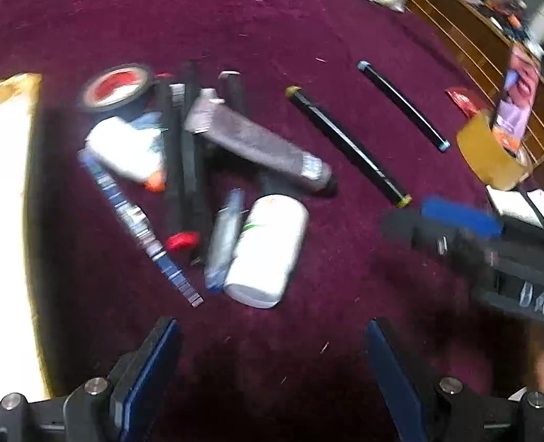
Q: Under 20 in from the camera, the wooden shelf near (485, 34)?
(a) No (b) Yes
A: a
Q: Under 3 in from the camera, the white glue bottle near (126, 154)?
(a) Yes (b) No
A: b
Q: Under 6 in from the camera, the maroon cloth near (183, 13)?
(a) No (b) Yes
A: a
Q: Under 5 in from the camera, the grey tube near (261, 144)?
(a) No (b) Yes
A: a
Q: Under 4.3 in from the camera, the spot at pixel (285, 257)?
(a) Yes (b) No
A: b
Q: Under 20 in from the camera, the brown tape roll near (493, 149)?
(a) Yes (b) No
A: a
